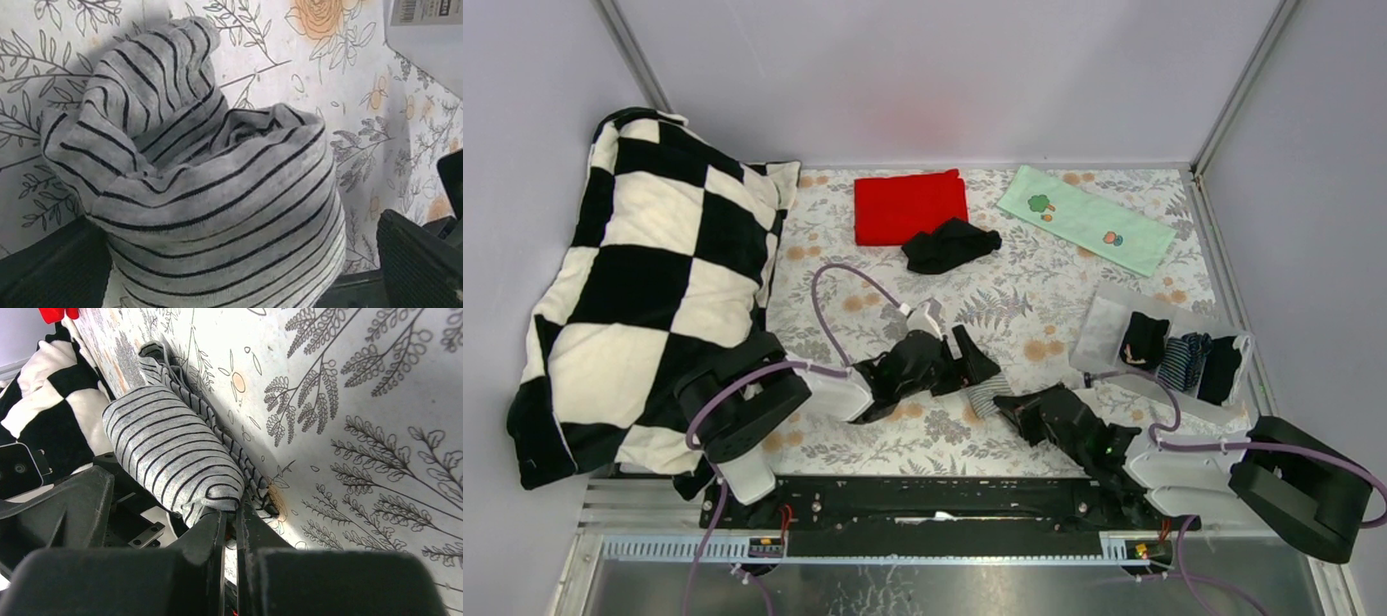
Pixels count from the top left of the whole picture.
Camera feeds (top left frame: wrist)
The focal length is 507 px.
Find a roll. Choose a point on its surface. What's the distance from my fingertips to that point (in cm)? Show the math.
Where the fingertips would meet: pixel (246, 220), depth ≈ 14.9 cm
Roll: pixel (212, 208), depth ≈ 11.9 cm
Ahead = object depth − fingertip depth = 11.9 − 14.9 = -3.0 cm
Right of the fingertips ≈ -0.8 cm
Down from the fingertips ≈ -0.6 cm
Distance = √(ahead² + right² + down²) = √((-3.0)² + (-0.8)² + (-0.6)²) = 3.2 cm
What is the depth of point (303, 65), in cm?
22.1
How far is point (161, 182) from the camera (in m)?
0.121
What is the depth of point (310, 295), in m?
0.150
